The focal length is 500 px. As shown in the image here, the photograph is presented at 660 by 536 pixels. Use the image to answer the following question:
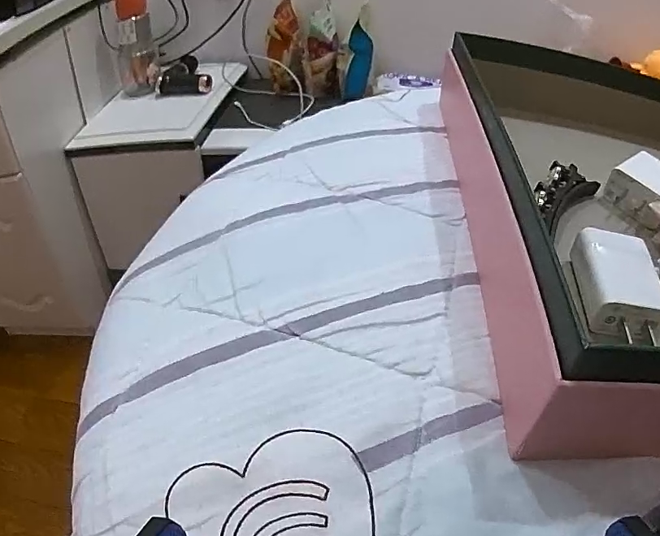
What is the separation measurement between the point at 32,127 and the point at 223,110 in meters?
0.409

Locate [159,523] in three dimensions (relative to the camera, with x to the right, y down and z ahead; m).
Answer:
(-0.040, 0.055, 0.098)

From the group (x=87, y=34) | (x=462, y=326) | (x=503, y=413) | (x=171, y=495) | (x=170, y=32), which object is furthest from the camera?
(x=170, y=32)

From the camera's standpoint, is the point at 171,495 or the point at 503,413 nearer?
the point at 171,495

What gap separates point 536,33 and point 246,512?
1179 millimetres

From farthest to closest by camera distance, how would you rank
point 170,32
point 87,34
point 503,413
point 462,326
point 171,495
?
point 170,32 → point 87,34 → point 462,326 → point 503,413 → point 171,495

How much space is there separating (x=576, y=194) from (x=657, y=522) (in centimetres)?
18.5

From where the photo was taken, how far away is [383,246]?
0.230 metres

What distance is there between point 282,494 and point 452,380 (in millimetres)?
75

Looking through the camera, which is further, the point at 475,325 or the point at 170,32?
the point at 170,32

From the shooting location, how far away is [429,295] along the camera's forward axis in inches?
8.20

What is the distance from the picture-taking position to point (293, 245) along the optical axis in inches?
9.00

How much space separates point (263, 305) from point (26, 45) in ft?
2.916

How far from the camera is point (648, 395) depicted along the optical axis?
0.411ft

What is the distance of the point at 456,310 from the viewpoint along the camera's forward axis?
203 millimetres

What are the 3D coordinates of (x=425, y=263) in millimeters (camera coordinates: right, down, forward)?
(43, -2, 223)

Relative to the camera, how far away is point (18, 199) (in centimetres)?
83.3

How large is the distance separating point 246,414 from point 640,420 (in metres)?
0.133

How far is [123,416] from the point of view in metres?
0.164

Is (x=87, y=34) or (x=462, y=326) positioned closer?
(x=462, y=326)

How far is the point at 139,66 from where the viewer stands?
1.023m

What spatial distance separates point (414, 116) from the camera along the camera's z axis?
0.338 metres

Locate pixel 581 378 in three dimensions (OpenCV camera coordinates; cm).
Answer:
(6.9, 2.8, 12.3)
